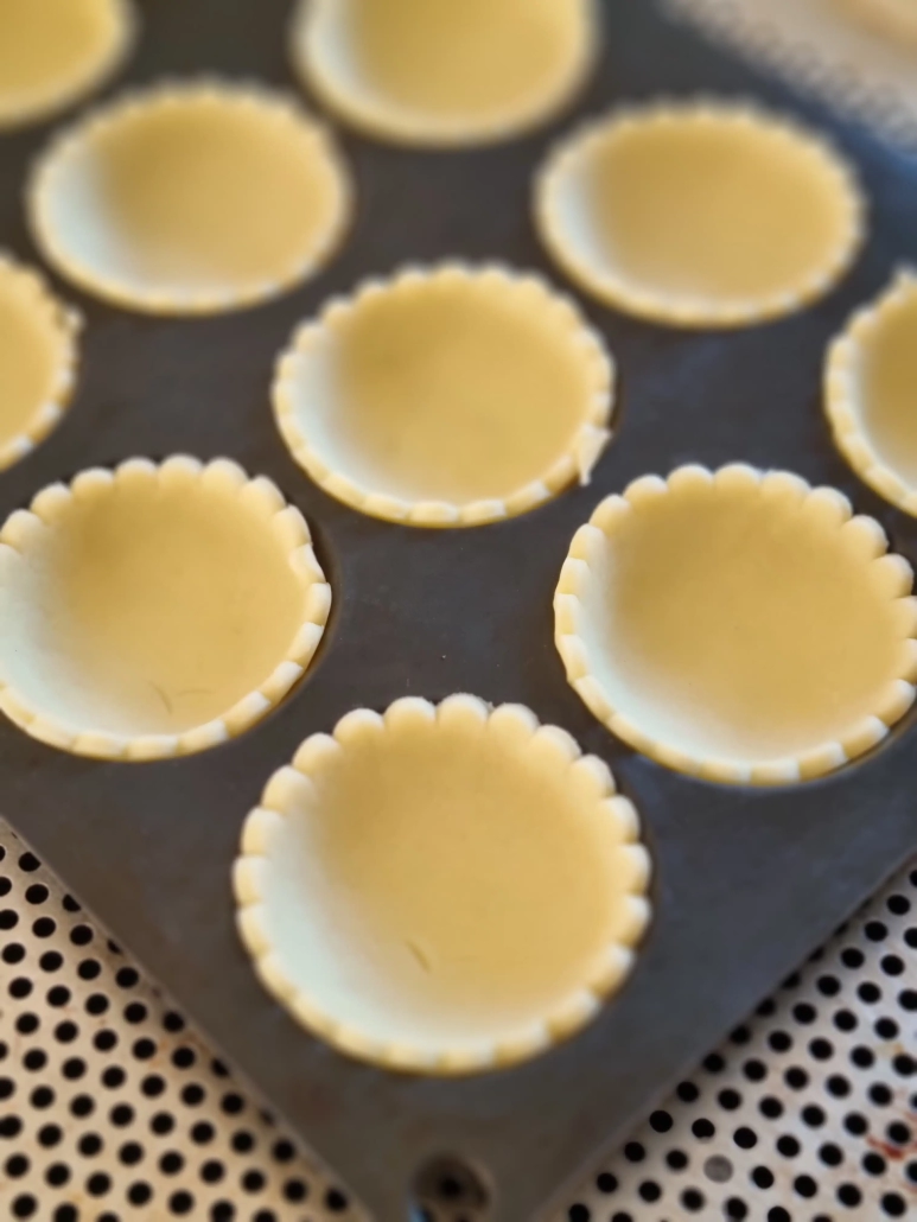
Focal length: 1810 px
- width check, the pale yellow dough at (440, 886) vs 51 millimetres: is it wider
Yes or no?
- yes
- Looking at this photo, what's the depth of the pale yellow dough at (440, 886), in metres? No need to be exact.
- 0.33 metres
